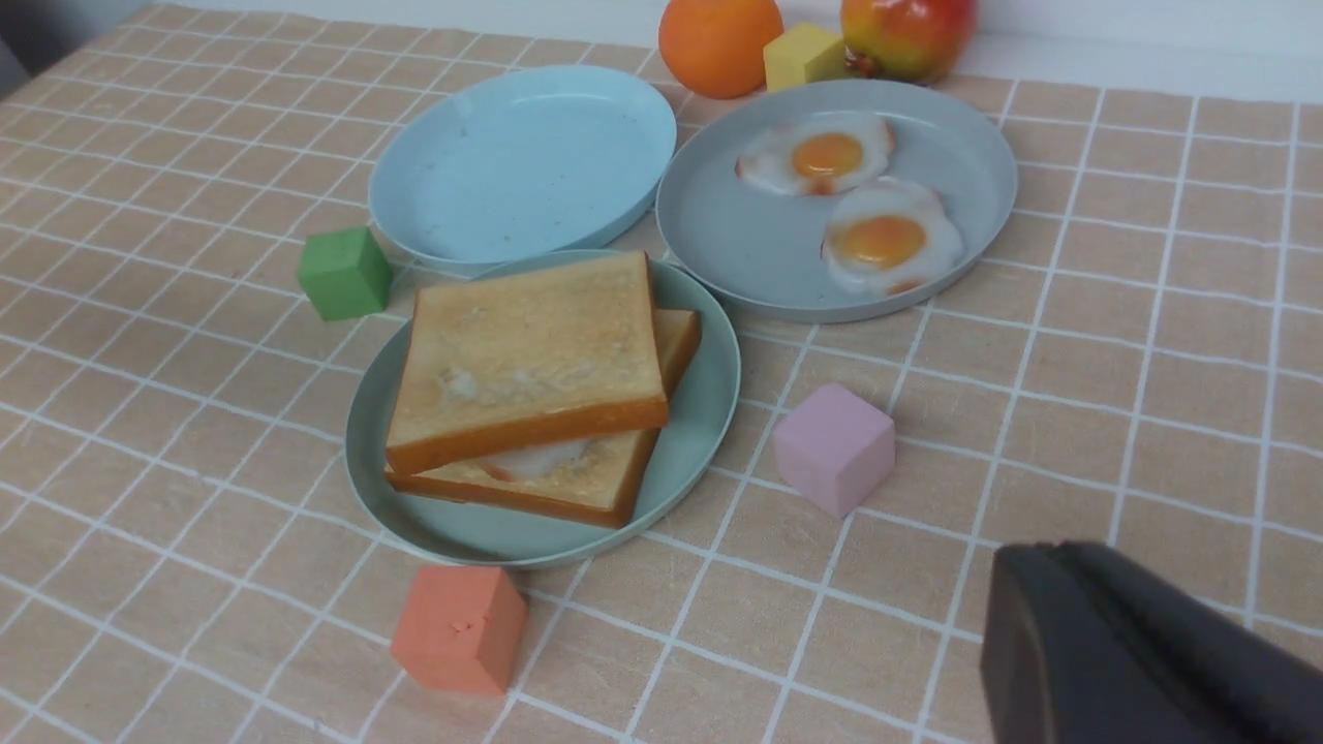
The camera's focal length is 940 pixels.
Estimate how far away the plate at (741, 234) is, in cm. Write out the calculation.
Actual span ~ 18.4 cm
Edge pixels: (658, 219), (1017, 183)
Apparent span = sqrt((1017 - 658)**2 + (219 - 183)**2) = 361 px
Depth = focal length * actual span / apparent span = 940 * 18.4 / 361 = 47.9 cm
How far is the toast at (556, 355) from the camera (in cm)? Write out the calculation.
Actual span ~ 11.4 cm
Edge pixels: (400, 384), (654, 338)
Apparent span = sqrt((654 - 400)**2 + (384 - 338)**2) = 258 px
Depth = focal length * actual span / apparent span = 940 * 11.4 / 258 = 41.5 cm
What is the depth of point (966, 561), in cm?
36.1
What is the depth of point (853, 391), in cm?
42.4
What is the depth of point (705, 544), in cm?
38.7
